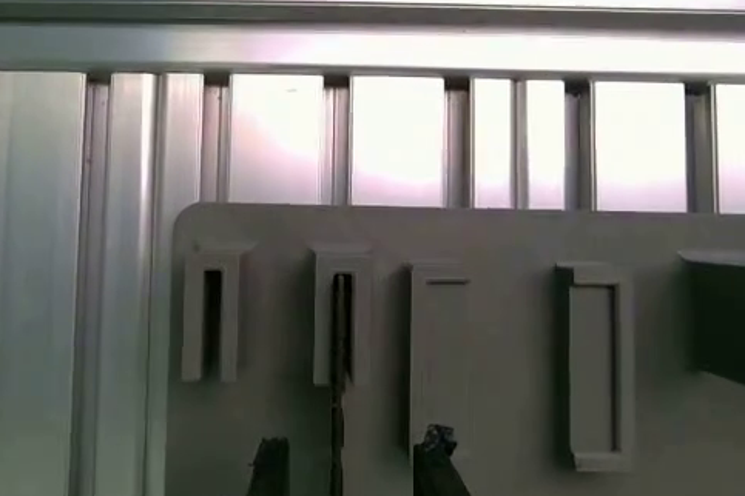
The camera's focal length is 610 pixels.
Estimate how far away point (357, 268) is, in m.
0.171
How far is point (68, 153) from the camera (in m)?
0.201
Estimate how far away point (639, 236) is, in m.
0.190
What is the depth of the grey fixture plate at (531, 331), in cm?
18.7
